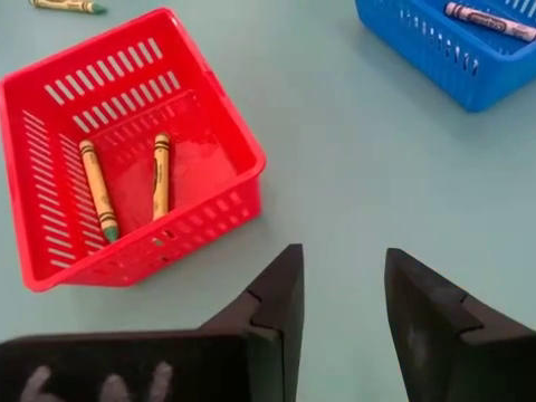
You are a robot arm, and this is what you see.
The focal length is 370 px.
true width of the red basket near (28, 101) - 11 centimeters.
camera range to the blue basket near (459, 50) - 21 centimeters.
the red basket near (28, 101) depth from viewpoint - 22 centimeters.
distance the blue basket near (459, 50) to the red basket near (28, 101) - 26 centimeters.
